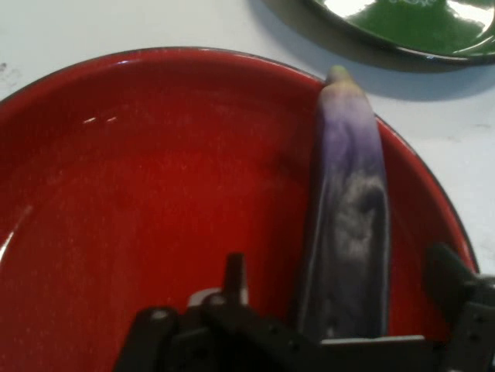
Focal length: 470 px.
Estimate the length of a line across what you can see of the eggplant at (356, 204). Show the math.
Real size ≈ 3.3 cm
Edge pixels: (309, 203), (388, 206)
Size in pixels = √((388 - 309)² + (206 - 203)²) = 79 px
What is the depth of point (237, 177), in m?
0.25
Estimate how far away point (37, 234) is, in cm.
22.2
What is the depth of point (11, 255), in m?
0.21
